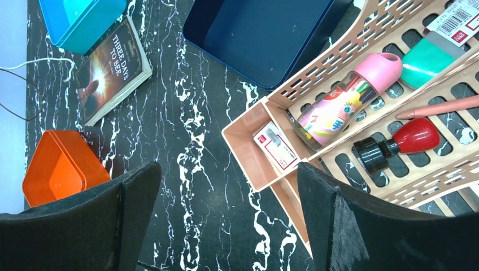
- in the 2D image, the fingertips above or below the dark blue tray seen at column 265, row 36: Below.
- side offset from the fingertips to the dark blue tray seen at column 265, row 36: Right 0.05 metres.
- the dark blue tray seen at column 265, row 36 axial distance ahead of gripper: 0.27 metres.
